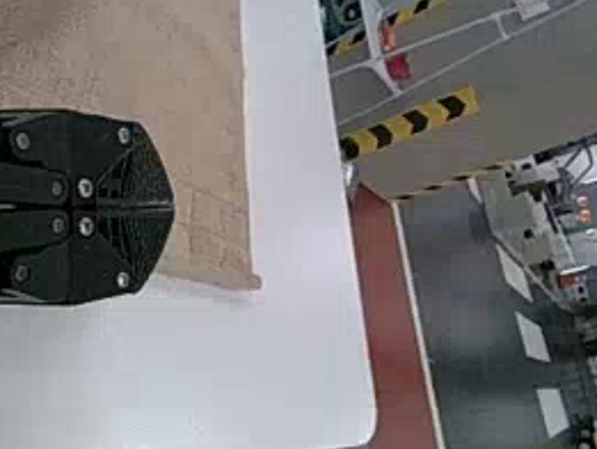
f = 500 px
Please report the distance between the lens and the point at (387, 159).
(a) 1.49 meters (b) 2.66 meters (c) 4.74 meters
(b)

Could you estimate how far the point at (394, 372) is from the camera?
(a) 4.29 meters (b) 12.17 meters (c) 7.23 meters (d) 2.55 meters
(d)

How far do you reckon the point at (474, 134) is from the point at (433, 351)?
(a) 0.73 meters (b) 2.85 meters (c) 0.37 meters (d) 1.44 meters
(d)

